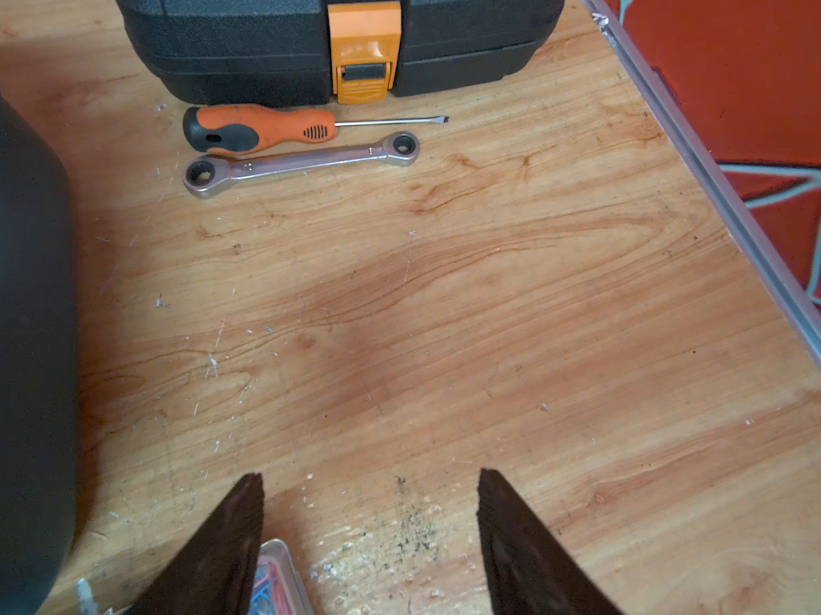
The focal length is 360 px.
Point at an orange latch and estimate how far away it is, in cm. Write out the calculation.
Location: (364, 23)
Opposite edges: (331, 54), (398, 51)
Apparent size = sqrt((398 - 331)**2 + (54 - 51)**2) = 67 px
Actual size ~ 3.6 cm
Distance = focal length * actual size / apparent size = 360 * 3.6 / 67 = 19.3 cm
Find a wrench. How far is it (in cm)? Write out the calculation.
Location: (211, 173)
Opposite edges: (183, 180), (419, 142)
Apparent size = sqrt((419 - 183)**2 + (180 - 142)**2) = 239 px
Actual size ~ 14.0 cm
Distance = focal length * actual size / apparent size = 360 * 14.0 / 239 = 21.1 cm
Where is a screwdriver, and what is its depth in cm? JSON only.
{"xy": [229, 129], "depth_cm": 19.7}
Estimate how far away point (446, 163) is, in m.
0.224
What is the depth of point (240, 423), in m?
0.175
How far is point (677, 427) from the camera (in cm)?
18.4
